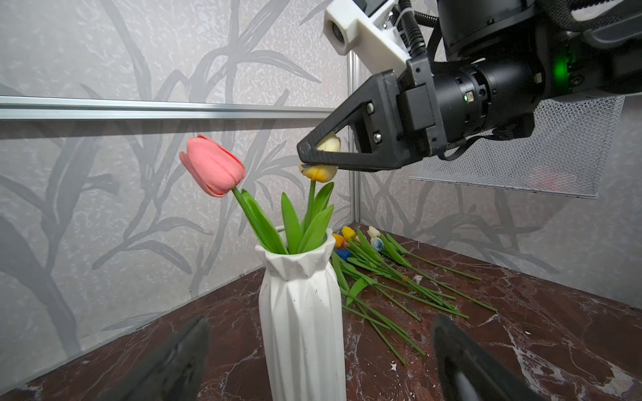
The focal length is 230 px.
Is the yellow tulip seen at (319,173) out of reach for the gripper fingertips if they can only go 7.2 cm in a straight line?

yep

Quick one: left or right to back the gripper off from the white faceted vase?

right

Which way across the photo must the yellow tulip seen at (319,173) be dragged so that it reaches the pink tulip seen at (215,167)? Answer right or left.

left

